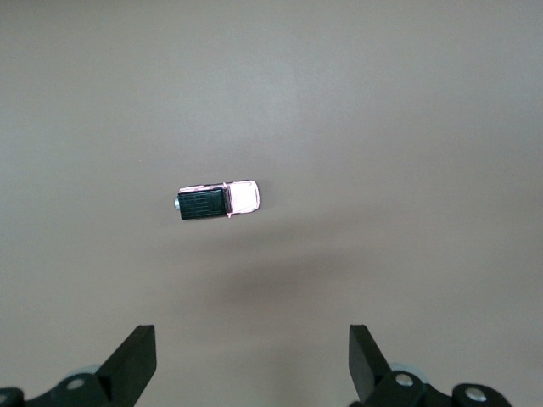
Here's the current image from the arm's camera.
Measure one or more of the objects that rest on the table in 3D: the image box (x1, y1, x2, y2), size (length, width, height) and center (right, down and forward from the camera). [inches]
1. pink toy car: [175, 181, 260, 220]; [4.9, 2.0, 1.8]; [-3.3, -0.3, 20.6] in

